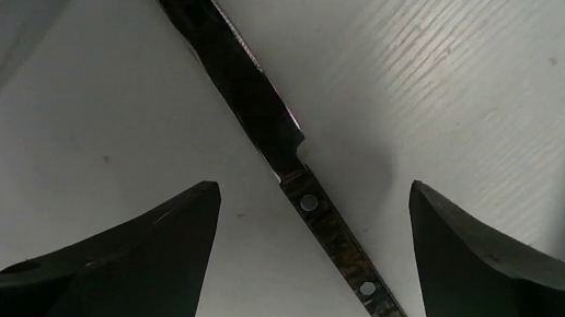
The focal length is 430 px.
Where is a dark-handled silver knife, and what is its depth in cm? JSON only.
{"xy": [232, 67], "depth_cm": 14.7}
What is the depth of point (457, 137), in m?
0.163
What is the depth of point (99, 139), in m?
0.154
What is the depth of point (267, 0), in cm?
14.3
